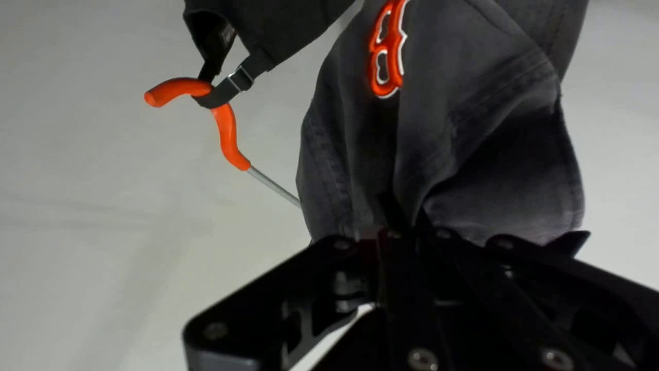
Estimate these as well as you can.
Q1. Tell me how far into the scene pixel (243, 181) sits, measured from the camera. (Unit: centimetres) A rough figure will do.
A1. 77cm

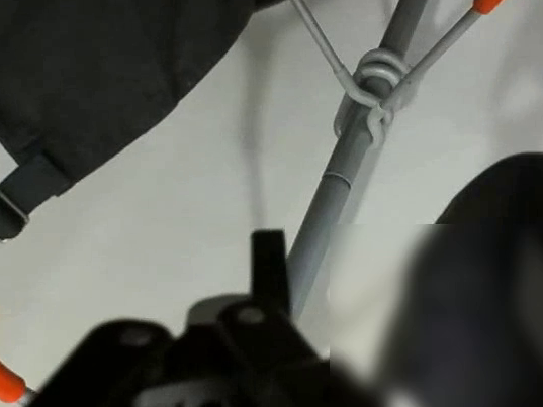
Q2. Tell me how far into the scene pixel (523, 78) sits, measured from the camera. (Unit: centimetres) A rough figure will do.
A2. 90cm

